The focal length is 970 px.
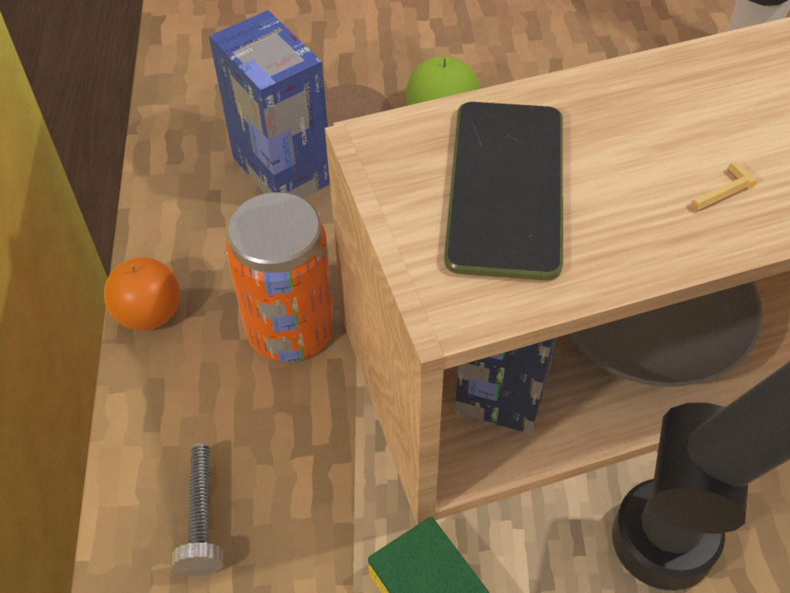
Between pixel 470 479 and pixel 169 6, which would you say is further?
pixel 169 6

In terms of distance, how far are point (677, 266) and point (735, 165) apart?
0.318 ft

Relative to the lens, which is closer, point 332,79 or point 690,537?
point 690,537

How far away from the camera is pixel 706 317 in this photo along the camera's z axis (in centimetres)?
86.1

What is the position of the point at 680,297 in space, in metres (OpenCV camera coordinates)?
(0.182, 0.001, 0.616)

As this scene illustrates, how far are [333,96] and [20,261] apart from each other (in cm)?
51.7

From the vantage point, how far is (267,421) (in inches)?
32.58

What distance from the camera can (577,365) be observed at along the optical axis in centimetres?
84.0

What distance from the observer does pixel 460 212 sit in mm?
638

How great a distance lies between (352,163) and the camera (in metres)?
0.677

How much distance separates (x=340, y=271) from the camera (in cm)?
81.6

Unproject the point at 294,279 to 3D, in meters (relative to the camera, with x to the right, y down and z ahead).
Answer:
(-0.080, -0.014, 0.767)

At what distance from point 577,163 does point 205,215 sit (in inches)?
17.04

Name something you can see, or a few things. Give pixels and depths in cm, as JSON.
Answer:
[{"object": "hex key", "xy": [727, 188], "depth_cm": 64.9}, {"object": "bolt", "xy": [197, 547], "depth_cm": 72.1}]

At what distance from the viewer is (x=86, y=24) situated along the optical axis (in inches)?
102.64

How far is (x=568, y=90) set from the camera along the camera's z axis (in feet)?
2.365

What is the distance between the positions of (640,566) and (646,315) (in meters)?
0.239

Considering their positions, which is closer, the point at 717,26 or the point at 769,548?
the point at 769,548
